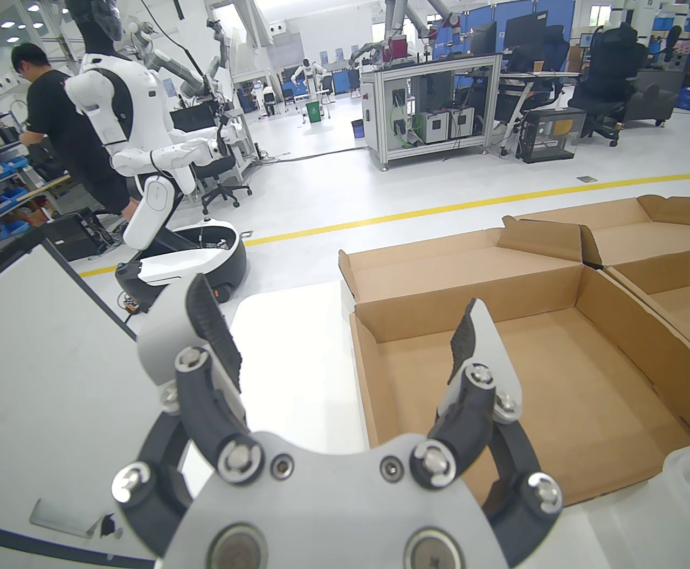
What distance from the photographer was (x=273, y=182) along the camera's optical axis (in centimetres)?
312.6

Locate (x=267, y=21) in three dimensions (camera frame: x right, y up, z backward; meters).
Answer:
(-1.368, 5.287, -4.780)

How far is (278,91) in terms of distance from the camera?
571.4cm

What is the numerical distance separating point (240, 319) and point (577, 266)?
50.8 cm

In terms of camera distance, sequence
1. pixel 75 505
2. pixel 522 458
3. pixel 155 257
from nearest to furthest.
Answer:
1. pixel 522 458
2. pixel 75 505
3. pixel 155 257

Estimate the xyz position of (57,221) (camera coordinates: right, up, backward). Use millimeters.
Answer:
(-2667, 641, -2291)

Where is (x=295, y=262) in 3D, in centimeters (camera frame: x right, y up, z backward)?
(-27.8, 17.6, -180.0)

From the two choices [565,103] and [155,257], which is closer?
[155,257]

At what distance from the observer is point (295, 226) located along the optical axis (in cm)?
221.4

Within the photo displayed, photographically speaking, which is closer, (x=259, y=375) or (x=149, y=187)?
(x=259, y=375)

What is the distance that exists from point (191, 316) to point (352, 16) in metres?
6.79

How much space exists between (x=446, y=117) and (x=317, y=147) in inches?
78.02

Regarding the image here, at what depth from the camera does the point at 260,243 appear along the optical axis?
81.77 inches

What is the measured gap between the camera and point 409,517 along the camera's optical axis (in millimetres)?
50

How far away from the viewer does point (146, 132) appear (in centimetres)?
112.0

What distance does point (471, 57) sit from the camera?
7.472ft

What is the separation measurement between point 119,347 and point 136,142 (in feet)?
3.54

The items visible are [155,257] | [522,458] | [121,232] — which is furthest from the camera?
[121,232]

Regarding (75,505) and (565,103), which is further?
(565,103)

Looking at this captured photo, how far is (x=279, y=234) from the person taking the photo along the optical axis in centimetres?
214.8

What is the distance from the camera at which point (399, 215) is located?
2.04 meters

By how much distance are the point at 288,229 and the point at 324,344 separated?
1.94 meters

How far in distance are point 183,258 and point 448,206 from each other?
1.93 m
